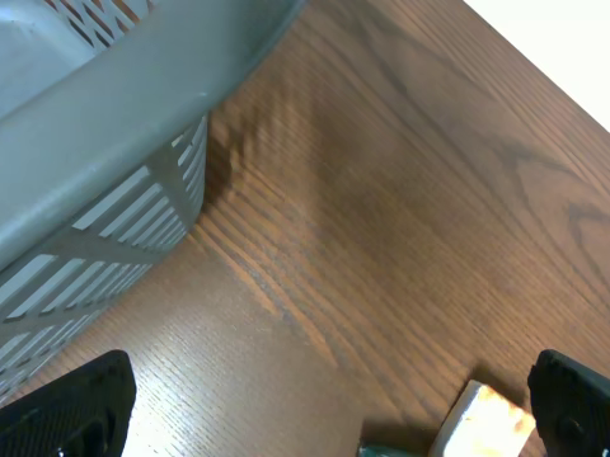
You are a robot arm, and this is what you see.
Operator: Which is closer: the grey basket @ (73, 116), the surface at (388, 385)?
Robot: grey basket @ (73, 116)
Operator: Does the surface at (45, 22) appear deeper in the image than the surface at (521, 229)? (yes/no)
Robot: no
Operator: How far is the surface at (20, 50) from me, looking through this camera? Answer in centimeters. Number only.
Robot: 31.2
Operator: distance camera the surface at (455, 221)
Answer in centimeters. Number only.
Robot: 36.1
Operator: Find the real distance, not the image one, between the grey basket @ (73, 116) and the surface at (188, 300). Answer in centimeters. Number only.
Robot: 25.6
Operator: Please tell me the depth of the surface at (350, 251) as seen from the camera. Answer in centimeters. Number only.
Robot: 34.5
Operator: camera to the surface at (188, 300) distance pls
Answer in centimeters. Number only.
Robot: 32.3
